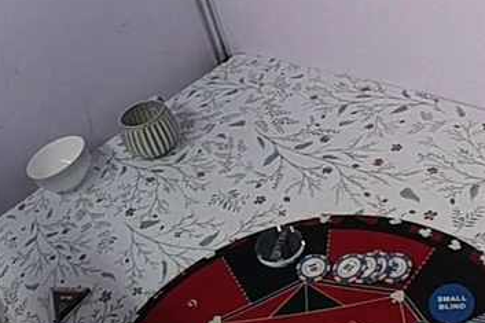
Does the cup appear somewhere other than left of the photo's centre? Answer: No
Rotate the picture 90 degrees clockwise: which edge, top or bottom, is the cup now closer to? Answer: Top
